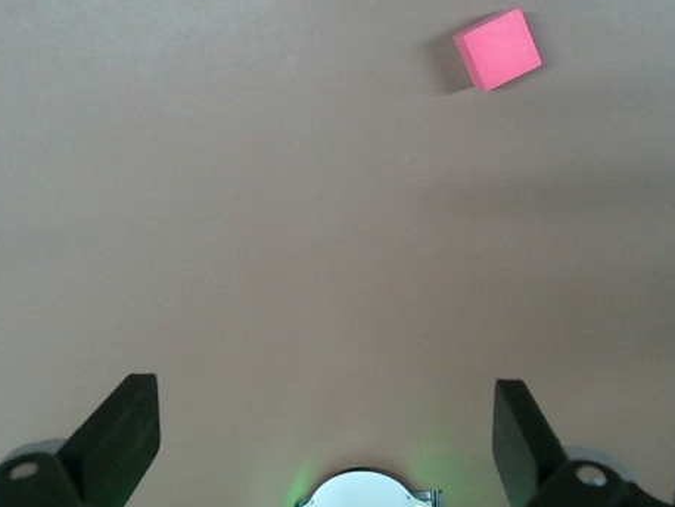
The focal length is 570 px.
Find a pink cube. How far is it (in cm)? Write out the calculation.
Pixel: (497, 47)
Opposite edges: (466, 65), (530, 34)
Size in the image = √((530 − 466)² + (65 − 34)²) = 71 px
Actual size ≈ 6.6 cm
Depth = focal length × actual size ÷ size in the image = 570 × 6.6 ÷ 71 = 53.0 cm
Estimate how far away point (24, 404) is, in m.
0.72
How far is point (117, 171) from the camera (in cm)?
63.8
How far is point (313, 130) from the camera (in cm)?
62.6
